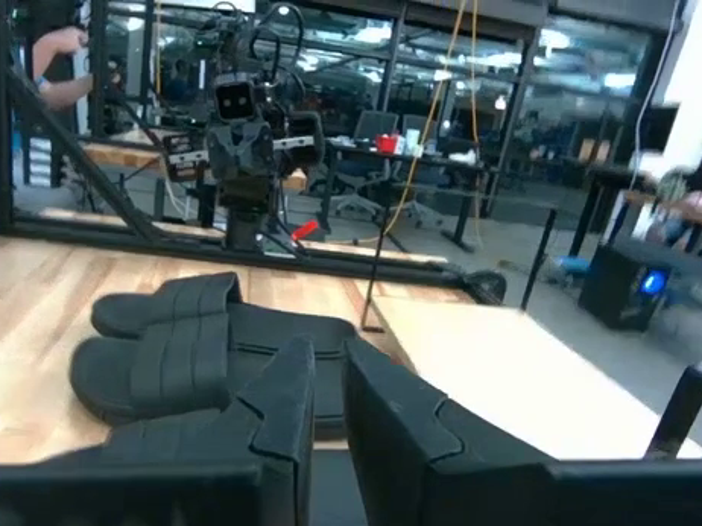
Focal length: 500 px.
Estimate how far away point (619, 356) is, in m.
2.856
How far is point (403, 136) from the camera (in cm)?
470.2
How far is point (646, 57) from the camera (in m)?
4.488
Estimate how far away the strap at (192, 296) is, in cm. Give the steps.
True size ~ 9.6 cm
Endpoints: (149, 304), (239, 289)
Size in the image = sqrt((239 - 149)**2 + (304 - 289)**2) = 91 px
Depth = focal length * true size / size in the image = 500 * 9.6 / 91 = 52.7 cm
